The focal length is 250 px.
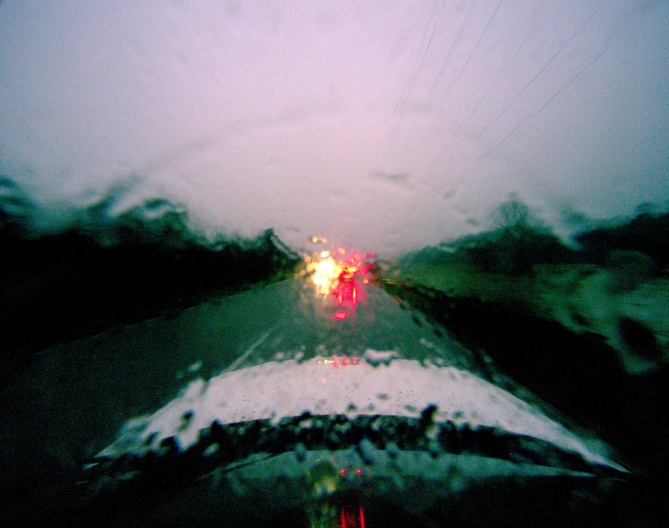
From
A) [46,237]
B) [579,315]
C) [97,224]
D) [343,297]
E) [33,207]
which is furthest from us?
[343,297]

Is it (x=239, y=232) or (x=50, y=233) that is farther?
(x=239, y=232)

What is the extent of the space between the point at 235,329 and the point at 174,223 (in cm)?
753

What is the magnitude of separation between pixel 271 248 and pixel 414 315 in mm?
32892

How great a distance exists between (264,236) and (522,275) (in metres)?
35.6

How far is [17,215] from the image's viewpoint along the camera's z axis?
9.07m

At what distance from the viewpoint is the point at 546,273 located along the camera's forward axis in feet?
14.3

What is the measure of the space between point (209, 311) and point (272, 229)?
29813mm

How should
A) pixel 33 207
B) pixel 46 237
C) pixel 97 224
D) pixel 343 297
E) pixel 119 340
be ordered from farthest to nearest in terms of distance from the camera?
pixel 343 297
pixel 97 224
pixel 46 237
pixel 33 207
pixel 119 340

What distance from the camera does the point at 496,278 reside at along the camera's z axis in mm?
5249

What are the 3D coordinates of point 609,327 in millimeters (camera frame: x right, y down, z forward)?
(3840, 907, 3561)

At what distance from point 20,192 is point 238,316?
9258 mm

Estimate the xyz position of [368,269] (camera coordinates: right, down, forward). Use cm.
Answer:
(526, 123, 4445)

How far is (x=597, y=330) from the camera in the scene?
3797mm

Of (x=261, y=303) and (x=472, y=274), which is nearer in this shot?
(x=472, y=274)

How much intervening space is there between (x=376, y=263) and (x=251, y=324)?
3840cm

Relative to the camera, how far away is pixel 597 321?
11.9ft

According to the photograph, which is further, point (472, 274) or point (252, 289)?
point (252, 289)

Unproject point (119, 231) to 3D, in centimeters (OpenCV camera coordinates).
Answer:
(-1086, -149, 1235)

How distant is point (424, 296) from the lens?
31.2 feet

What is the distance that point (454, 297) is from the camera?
6.77 meters

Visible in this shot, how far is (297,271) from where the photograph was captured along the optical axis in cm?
3812

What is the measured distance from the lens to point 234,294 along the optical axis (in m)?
13.2
